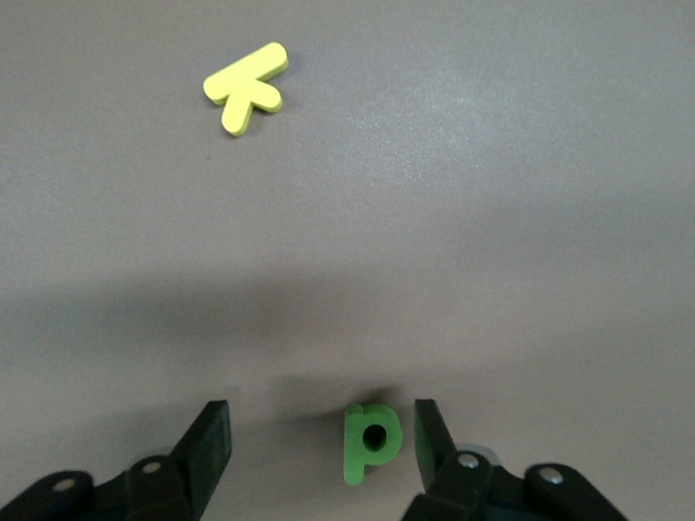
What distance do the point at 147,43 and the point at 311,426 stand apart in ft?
0.542

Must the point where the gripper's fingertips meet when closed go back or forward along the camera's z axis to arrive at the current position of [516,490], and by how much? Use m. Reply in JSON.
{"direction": "back", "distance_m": 0.059}

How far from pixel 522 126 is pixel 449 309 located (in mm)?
81

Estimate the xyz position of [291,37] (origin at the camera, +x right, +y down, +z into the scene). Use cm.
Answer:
(-2.2, -8.7, 16.1)

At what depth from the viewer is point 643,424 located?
188mm

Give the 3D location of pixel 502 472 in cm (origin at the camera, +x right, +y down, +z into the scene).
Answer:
(4.1, 5.7, 11.2)

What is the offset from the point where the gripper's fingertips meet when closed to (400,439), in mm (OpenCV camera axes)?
(32, 14, 10)

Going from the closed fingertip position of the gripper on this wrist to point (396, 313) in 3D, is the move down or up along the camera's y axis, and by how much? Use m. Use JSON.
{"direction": "up", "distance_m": 0.039}

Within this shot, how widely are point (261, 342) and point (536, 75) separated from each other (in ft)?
0.512

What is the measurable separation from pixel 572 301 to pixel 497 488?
10.3 centimetres

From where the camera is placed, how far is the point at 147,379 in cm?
17.1

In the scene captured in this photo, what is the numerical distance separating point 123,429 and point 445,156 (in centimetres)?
17.4

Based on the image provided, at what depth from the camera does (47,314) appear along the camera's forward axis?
166 millimetres

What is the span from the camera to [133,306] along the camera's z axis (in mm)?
168

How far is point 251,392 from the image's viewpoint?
174 mm

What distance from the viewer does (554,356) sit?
0.181 meters

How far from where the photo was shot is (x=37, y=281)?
0.540ft

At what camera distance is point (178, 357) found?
171mm

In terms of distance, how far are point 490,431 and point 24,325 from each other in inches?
7.81

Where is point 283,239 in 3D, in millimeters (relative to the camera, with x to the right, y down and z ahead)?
(-26, -9, 169)

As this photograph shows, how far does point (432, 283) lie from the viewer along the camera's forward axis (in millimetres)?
175

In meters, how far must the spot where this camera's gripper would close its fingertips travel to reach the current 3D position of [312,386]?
0.015
